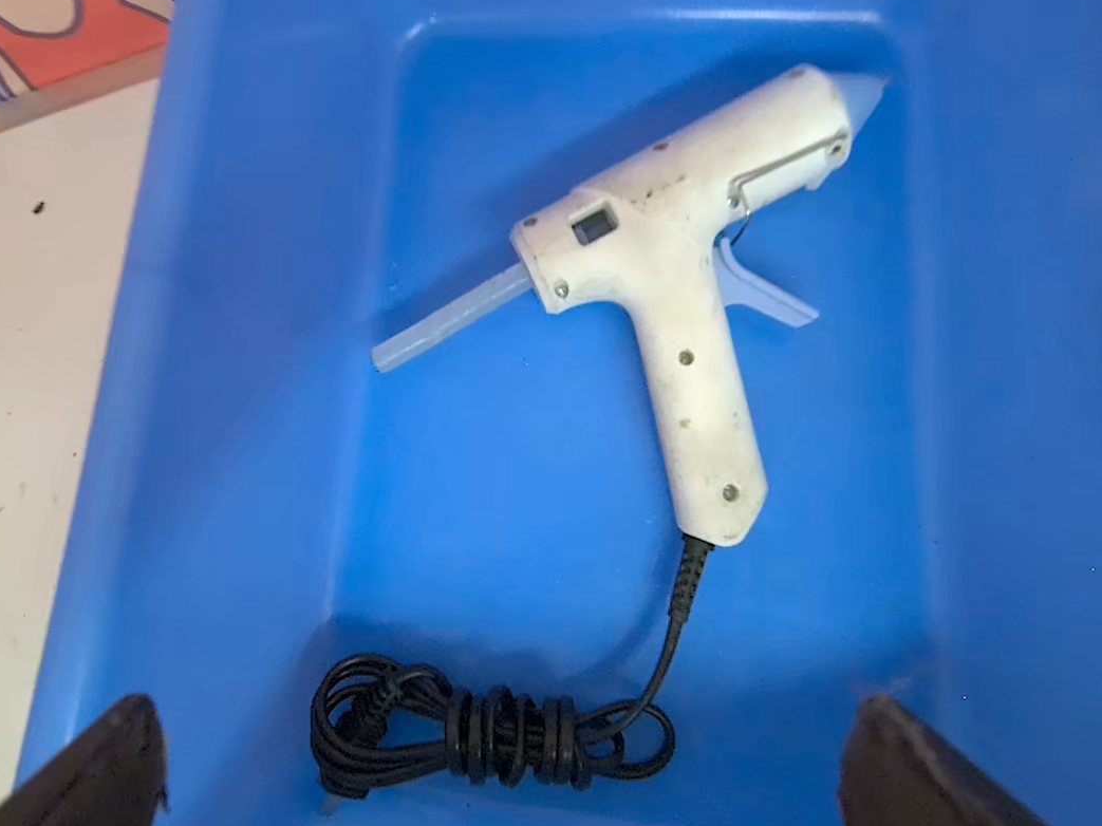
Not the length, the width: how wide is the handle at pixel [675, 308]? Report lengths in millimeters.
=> Roughly 35 millimeters
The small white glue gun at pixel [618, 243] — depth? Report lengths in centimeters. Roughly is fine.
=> Roughly 28 centimeters
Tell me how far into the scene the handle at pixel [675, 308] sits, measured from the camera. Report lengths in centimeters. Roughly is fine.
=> Roughly 28 centimeters
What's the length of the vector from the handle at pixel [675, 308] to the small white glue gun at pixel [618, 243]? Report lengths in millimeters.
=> Roughly 33 millimeters
